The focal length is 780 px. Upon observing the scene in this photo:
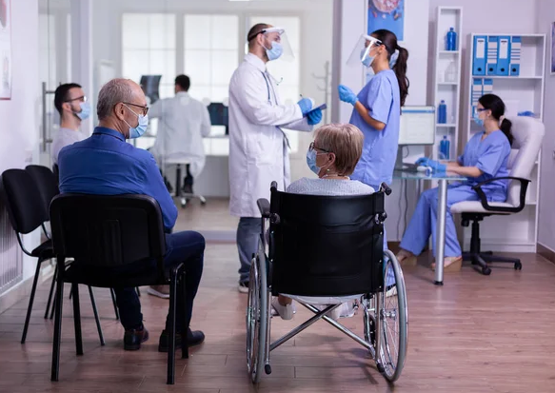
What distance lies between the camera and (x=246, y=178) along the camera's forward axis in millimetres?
4524

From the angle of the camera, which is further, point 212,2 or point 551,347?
point 212,2

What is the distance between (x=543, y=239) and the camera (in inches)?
241

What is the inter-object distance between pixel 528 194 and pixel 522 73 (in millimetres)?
1000

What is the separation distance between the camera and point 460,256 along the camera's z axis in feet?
17.9

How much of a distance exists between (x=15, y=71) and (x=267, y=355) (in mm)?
2235

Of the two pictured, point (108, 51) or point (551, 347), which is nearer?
point (551, 347)

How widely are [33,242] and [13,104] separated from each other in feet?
2.96

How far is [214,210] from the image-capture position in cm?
660

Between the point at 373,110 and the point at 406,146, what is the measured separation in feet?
5.23

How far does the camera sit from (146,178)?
297cm

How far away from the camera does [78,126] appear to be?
466 cm

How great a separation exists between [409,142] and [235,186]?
1.56 metres

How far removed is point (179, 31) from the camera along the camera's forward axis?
20.7 feet

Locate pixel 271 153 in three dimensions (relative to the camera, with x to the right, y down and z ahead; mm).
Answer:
(-33, -250, 4527)

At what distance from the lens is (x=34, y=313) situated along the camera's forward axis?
13.5 feet

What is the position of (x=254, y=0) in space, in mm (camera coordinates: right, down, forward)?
(-185, -1590, 6290)

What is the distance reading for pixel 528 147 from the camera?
5.37 meters

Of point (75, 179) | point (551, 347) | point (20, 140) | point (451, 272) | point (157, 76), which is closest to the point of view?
point (75, 179)

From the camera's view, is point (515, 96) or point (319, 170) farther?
point (515, 96)

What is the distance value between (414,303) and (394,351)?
1.03 meters

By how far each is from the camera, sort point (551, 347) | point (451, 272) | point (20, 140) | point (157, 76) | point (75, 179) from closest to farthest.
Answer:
point (75, 179) < point (551, 347) < point (20, 140) < point (451, 272) < point (157, 76)

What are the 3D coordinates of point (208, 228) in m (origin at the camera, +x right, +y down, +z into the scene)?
(-0.58, 0.27, 6.52)
